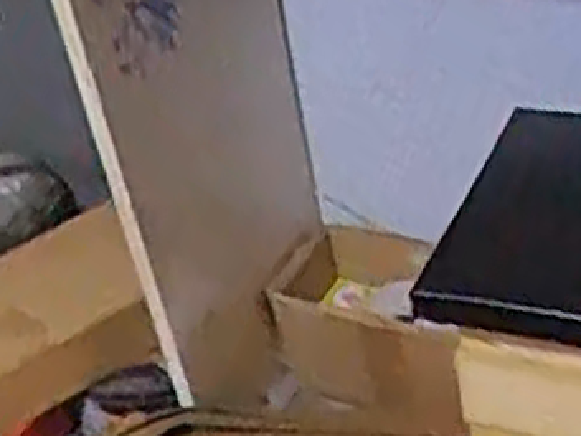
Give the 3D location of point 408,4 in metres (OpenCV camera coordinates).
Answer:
(0.111, -0.198, 1.124)

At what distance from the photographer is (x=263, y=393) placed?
1275 mm

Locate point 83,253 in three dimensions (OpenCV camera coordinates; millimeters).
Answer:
(-215, 39, 1295)

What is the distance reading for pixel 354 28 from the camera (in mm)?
1181

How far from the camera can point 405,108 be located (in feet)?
3.955

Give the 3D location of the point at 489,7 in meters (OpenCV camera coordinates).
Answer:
(0.177, -0.187, 1.065)

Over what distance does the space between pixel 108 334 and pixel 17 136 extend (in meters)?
0.329

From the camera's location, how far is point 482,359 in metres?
0.981

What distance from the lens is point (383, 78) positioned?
3.920 feet

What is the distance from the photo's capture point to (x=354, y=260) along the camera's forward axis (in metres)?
1.313

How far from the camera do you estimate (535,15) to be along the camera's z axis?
3.406ft

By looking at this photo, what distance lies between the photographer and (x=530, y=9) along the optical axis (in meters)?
1.030

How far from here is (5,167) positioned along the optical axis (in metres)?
1.510
